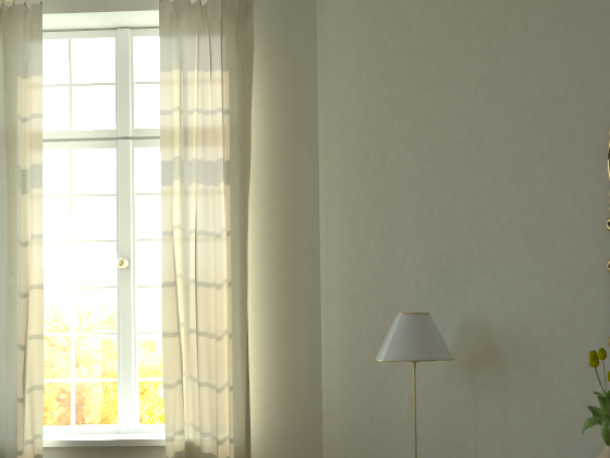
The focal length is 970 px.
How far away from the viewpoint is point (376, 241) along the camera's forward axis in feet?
17.4

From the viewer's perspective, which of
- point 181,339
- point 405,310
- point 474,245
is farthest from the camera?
point 181,339

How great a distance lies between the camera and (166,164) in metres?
5.68

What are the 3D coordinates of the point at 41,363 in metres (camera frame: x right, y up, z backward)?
(-1.51, -0.78, -5.65)

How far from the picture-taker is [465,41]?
4.86 m

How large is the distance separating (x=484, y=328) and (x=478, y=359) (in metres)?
0.15

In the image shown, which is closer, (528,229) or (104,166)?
(528,229)

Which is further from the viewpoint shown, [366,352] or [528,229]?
[366,352]

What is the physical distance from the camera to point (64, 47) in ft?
20.8

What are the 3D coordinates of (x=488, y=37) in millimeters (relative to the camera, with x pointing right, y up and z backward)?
(896, 930, -4737)

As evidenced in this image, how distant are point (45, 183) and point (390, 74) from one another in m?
2.38

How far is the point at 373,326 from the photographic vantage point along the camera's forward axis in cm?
528

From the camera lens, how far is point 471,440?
183 inches

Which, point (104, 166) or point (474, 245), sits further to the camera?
point (104, 166)

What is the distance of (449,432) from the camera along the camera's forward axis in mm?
4779

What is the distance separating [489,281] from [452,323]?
1.05 ft

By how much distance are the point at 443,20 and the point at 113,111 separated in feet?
7.61

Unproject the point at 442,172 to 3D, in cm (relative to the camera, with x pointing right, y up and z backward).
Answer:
(70, 29, -493)

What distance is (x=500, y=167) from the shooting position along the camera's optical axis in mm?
4623

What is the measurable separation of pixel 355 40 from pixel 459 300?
167 centimetres

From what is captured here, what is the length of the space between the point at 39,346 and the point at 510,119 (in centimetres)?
297

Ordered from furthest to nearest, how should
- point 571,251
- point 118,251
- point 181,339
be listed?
point 118,251 → point 181,339 → point 571,251

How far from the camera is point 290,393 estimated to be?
18.4 feet
